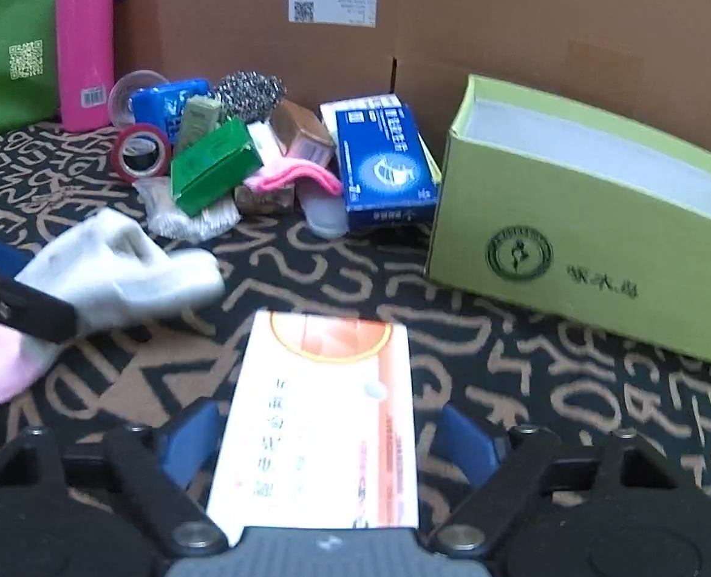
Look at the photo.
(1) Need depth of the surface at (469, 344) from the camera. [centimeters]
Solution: About 21.3 centimeters.
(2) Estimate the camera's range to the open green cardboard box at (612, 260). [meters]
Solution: About 0.204 meters.
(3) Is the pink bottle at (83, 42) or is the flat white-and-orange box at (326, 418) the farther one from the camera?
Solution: The pink bottle.
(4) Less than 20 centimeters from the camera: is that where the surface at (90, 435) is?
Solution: Yes.
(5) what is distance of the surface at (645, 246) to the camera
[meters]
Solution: About 0.192 meters.
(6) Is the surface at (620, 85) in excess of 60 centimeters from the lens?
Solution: No.
